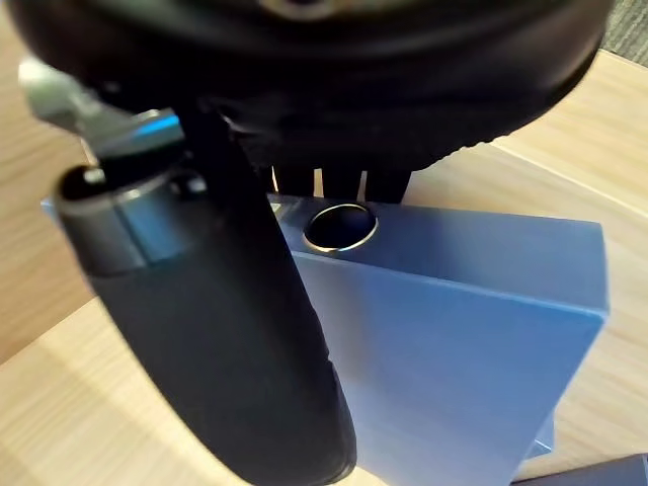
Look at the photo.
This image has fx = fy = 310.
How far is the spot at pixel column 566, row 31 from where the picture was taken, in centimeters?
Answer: 4.0 cm
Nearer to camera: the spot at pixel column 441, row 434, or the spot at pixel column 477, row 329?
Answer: The spot at pixel column 477, row 329
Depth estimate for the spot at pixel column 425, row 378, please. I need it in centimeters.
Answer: 10.1 cm
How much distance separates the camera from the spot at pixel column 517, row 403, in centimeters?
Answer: 9.6 cm
